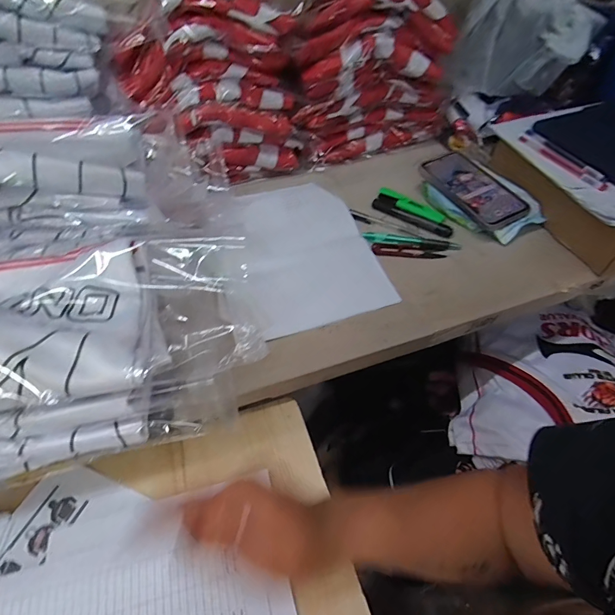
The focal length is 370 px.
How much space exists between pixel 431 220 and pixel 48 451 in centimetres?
53.8

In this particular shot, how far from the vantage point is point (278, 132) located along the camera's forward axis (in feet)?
1.980

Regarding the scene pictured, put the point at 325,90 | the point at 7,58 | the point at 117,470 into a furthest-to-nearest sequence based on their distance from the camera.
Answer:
the point at 325,90, the point at 7,58, the point at 117,470

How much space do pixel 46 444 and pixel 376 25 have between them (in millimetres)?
662

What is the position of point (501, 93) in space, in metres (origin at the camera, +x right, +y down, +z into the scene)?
(0.330, -0.365, 0.626)

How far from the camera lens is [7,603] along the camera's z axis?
32.5 cm

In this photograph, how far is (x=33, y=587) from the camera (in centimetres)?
33.3

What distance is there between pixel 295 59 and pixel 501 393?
2.049ft

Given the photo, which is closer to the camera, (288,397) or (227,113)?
(288,397)

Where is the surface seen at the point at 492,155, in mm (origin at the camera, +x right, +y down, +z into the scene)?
(303, -248, 601)

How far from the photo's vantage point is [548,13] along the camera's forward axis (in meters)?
0.513

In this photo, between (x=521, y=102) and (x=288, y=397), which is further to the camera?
(x=521, y=102)

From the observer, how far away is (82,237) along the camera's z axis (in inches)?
16.64

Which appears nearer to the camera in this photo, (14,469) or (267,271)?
(14,469)

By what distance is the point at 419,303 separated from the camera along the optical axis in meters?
0.474

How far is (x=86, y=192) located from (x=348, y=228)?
34.4 centimetres

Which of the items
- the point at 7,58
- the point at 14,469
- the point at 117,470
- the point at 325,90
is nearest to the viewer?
the point at 14,469

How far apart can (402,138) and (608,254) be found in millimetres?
392

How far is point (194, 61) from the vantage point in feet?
1.654

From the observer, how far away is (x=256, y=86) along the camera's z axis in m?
0.559

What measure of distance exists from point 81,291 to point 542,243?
579mm

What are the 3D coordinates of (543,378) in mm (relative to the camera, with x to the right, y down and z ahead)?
(372, 112, 579)

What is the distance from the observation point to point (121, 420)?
0.321 metres
